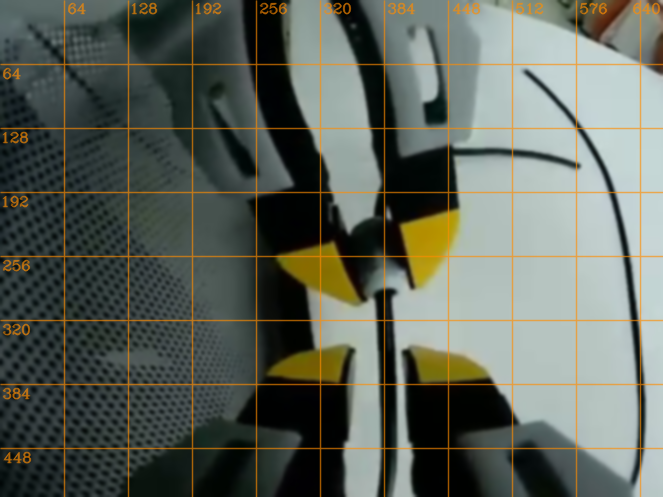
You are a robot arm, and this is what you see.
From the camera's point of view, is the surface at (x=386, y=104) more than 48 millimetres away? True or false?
true
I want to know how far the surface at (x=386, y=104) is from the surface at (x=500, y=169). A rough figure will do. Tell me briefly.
About 242 millimetres, straight-line.
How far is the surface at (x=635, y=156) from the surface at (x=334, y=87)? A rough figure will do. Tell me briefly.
I'd say 439 millimetres.
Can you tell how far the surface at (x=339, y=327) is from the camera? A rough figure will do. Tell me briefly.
It's roughly 207 millimetres from the lens.
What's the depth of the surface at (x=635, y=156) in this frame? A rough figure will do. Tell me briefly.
Close to 317 millimetres.
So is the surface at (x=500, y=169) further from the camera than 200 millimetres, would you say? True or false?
true
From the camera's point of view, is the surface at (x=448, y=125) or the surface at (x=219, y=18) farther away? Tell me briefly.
It's the surface at (x=448, y=125).
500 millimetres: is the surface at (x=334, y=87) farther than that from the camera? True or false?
false
